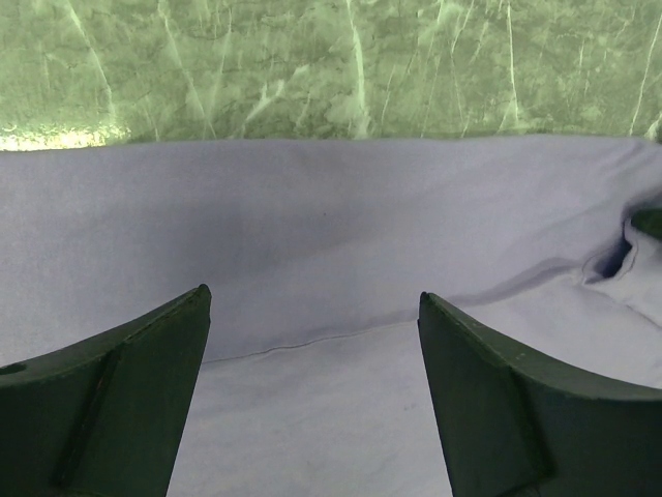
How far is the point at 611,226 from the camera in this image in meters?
0.319

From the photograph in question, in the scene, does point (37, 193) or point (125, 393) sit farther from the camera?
point (37, 193)

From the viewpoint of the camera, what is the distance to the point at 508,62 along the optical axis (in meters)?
0.252

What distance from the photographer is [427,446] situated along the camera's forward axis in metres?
0.293

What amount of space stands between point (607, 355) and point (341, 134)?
32.6 centimetres

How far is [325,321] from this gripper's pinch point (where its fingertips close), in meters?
0.088

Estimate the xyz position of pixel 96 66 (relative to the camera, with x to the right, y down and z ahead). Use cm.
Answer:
(-9.7, -7.7, 16.7)

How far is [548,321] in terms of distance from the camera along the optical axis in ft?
1.042

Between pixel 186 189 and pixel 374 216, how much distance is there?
0.103m

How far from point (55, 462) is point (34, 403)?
0.044ft

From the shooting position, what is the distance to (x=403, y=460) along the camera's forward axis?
0.286 meters

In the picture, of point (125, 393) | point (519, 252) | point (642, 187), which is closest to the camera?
point (125, 393)

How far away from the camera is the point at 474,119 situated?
25.0 centimetres

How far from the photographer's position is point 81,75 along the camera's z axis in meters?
0.166

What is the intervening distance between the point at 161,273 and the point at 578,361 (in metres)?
0.343

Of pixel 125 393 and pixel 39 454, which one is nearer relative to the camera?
pixel 39 454

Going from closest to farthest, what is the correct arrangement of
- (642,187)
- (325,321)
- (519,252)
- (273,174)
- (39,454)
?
(39,454) → (273,174) → (325,321) → (519,252) → (642,187)

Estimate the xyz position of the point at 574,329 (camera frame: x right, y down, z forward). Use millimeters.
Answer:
(205, 66, 335)

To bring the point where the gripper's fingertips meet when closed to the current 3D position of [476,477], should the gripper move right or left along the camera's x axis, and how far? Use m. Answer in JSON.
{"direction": "right", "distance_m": 0.039}

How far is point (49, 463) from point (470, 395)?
8.5 centimetres

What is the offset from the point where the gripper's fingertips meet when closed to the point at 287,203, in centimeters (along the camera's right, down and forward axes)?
(-1.6, -4.3, 6.3)

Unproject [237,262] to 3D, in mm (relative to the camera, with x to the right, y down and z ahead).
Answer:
(-47, 6, 208)

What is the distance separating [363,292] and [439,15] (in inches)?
6.43

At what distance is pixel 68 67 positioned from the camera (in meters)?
0.164

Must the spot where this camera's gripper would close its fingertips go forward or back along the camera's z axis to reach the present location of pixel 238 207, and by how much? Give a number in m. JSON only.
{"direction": "forward", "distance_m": 0.053}

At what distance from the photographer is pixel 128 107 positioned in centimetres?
17.5

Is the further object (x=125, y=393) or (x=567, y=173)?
(x=567, y=173)
